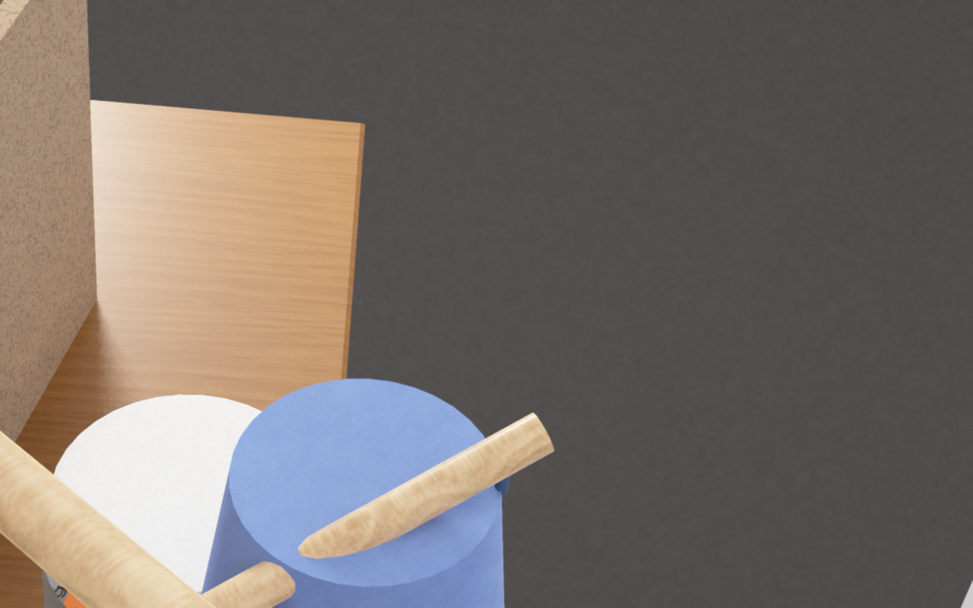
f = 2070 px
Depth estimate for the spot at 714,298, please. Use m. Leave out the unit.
1.95
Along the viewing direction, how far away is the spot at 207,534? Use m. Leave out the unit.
0.55
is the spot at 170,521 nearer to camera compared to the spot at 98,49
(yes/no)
Yes.
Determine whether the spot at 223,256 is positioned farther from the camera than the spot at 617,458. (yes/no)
No.
